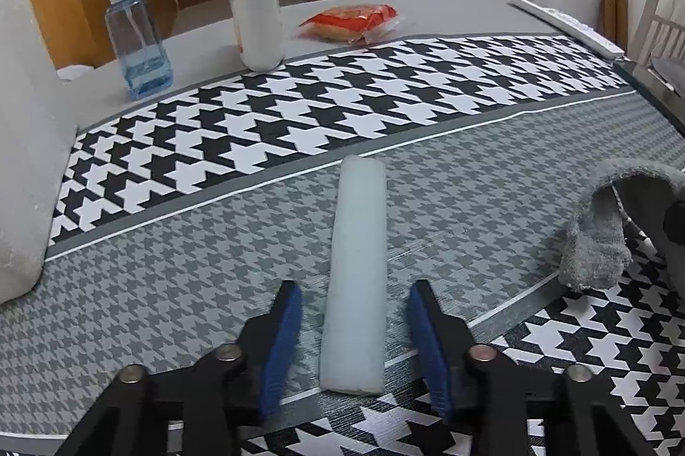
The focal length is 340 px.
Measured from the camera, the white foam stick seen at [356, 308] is 12 centimetres away.
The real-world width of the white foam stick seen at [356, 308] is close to 2 centimetres.
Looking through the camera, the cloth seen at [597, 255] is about 11 centimetres away.
